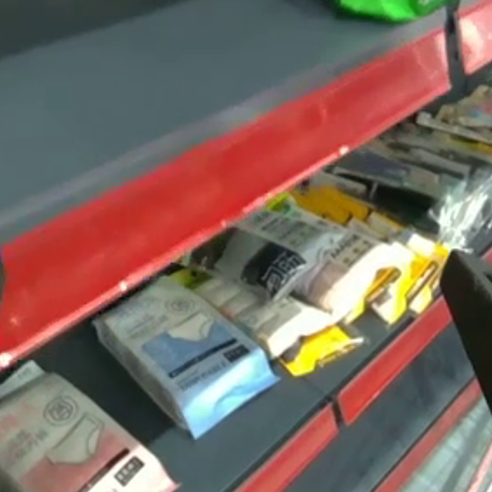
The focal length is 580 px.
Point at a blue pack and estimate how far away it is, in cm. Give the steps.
Position in the image: (181, 350)
Edges: (147, 389), (222, 314)
Apparent span = √((222 − 147)² + (389 − 314)²) = 106 px
True span ≈ 12.7 cm
Distance = focal length × true span / apparent span = 580 × 12.7 / 106 = 69.5 cm
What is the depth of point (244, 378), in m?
0.633
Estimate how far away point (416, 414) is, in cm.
106.7
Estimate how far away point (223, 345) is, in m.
0.653
